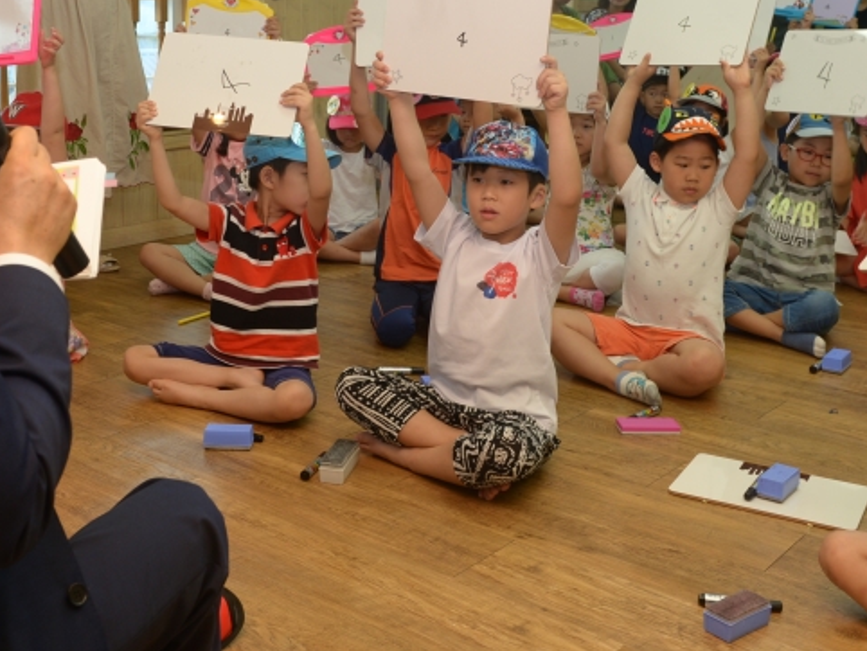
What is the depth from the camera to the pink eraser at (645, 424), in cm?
303.3
